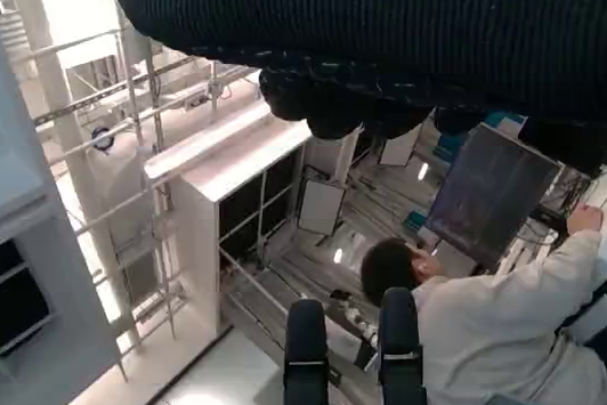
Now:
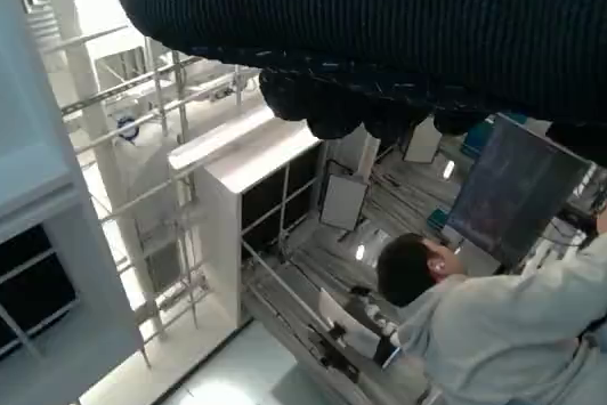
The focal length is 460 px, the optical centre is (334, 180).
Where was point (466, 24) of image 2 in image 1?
on the gripper
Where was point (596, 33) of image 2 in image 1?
on the gripper
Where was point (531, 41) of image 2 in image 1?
on the gripper
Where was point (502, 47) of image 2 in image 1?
on the gripper
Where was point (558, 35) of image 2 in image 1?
on the gripper
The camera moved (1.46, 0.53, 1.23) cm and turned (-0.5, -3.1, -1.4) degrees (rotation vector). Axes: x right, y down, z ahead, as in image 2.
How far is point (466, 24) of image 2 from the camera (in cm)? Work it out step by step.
Match in image 1: it moves with the camera, so can't triangulate
Depth by eye ≈ 6.1 cm
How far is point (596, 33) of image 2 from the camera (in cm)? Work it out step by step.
Match in image 1: it moves with the camera, so can't triangulate
Depth by eye ≈ 5.5 cm
